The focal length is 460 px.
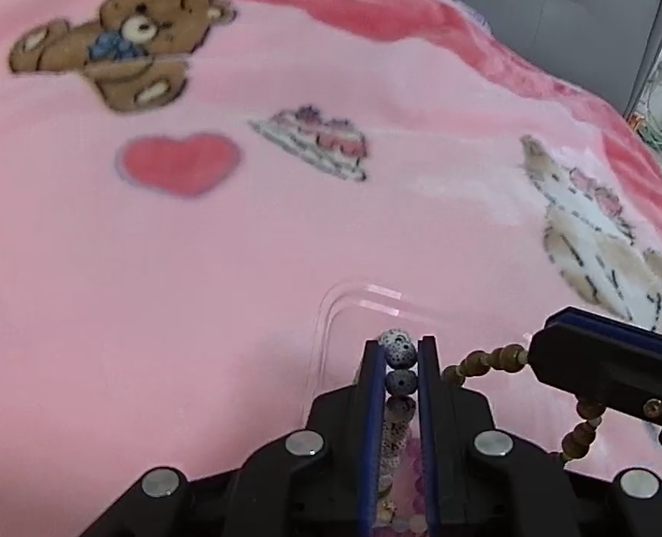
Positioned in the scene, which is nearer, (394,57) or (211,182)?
(211,182)

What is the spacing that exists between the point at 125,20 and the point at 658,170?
28.68 inches

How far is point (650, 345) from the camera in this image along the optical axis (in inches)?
4.11

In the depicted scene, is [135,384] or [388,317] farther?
[388,317]

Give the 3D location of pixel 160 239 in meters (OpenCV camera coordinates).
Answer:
(-0.092, -0.014, 0.236)

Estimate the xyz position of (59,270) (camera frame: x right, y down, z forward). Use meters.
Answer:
(-0.138, 0.003, 0.205)

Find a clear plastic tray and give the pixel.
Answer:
[338, 312]

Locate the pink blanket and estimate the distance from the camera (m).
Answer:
[112,267], 0.217 m

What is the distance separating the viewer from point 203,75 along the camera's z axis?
0.353m

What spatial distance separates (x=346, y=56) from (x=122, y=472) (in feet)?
1.343

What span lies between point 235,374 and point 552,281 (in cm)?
22.2

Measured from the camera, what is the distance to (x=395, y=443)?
11.8 centimetres

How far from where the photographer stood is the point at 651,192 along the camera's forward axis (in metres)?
0.495

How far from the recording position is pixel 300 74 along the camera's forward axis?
1.315 ft

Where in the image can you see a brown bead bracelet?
(489, 362)

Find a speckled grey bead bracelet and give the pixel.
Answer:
[398,378]

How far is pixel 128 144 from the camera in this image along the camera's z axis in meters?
0.278

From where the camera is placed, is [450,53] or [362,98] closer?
[362,98]

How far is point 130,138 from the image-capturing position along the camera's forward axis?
284 mm

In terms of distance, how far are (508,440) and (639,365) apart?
53mm

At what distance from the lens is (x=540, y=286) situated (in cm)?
29.1
